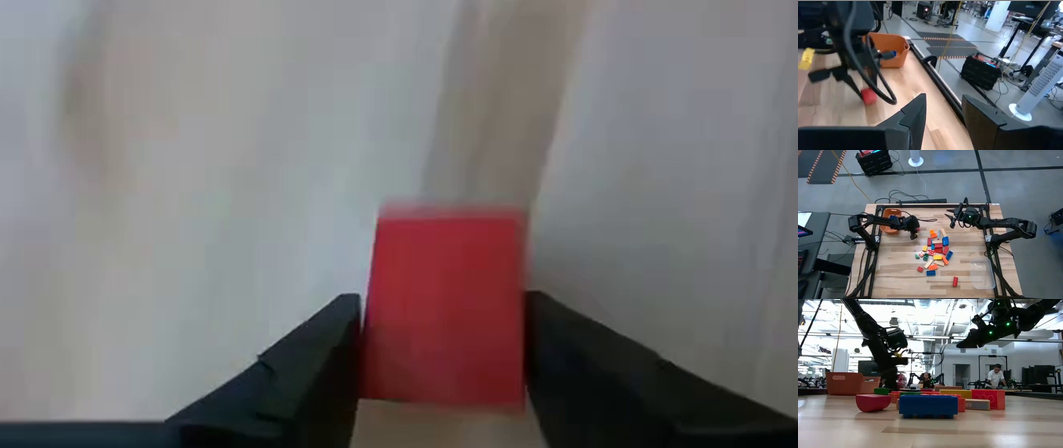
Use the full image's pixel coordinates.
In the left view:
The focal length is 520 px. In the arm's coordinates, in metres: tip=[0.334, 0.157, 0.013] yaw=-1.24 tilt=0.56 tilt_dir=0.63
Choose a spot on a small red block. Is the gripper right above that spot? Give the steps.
Small red block: at (445, 279)
Spot straight below the gripper: (438, 318)
Gap right in the picture ≈ 0.003 m
Gap up in the picture ≈ 0.008 m
Picture right, in the arm's axes = (cos(yaw), sin(yaw)) = (cos(-1.24), sin(-1.24)) = (0.325, -0.946)
Picture up, in the arm's axes = (-sin(yaw), cos(yaw)) = (0.946, 0.325)
Move = gap right * picture right + gap up * picture up = 0.003 * (0.325, -0.946) + 0.008 * (0.946, 0.325) = (0.009, 0.000) m
Goal = tip + move = (0.334, 0.157) + (0.009, 0.000) = (0.343, 0.157) m
Distance to move = sqrt(0.009^2 + 0.000^2) = 0.009 m
Lined up (within 0.02 m)? 0.009 < 0.02, so yes
